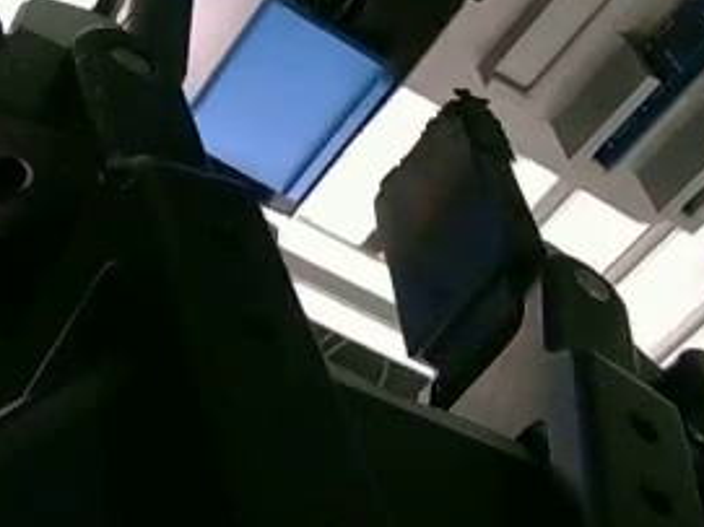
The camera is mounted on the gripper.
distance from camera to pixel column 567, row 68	311 mm
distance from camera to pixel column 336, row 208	356 mm
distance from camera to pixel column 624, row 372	106 mm
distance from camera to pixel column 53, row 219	104 mm
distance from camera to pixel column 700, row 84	325 mm
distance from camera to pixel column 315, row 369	80 mm
